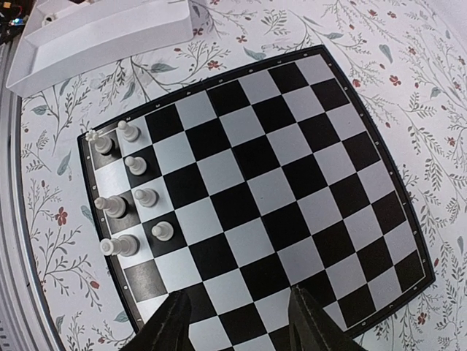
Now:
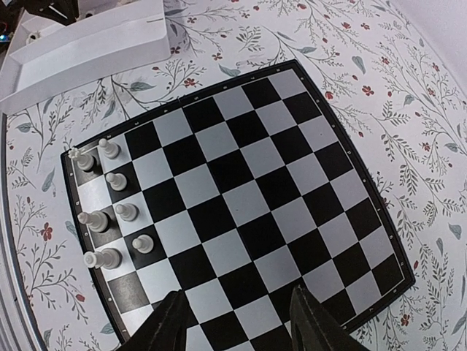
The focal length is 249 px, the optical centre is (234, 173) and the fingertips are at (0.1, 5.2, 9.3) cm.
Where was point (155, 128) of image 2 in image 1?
[178, 111]
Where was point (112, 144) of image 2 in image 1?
[131, 126]
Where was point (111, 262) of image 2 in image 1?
[128, 249]
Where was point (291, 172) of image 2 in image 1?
[318, 161]
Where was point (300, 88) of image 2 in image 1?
[328, 74]
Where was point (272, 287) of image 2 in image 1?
[294, 279]
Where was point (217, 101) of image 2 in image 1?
[243, 84]
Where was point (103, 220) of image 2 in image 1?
[120, 205]
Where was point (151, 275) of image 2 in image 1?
[170, 263]
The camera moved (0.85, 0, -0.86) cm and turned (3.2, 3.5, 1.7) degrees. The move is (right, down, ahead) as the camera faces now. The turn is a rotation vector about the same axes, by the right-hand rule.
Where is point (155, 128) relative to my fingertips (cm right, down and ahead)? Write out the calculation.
In image 1: (178, 111)
Lens distortion: small
Corrected for the turn = (178, 111) rotated by (-3.2, -3.5, -1.7) degrees = (161, 127)
Parallax in x = 161 − 155 = 6 px, too small to triangulate
Depth ≈ 22.9 cm
Right of the camera ≈ -7.6 cm
Down from the camera ≈ -4.3 cm
Offset = (right, down, depth) − fingertips = (-7.6, -4.3, 22.9) − (0.1, 5.2, 9.3) = (-7.7, -9.5, 13.6) cm
Is that point where the fingertips would close? no
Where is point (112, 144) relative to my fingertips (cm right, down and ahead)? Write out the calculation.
In image 1: (131, 126)
Lens distortion: too large to triangulate
Depth ≈ 21.5 cm
Right of the camera ≈ -11.6 cm
Down from the camera ≈ -2.8 cm
Offset = (right, down, depth) − fingertips = (-11.6, -2.8, 21.5) − (0.1, 5.2, 9.3) = (-11.7, -8.0, 12.2) cm
Is that point where the fingertips would close? no
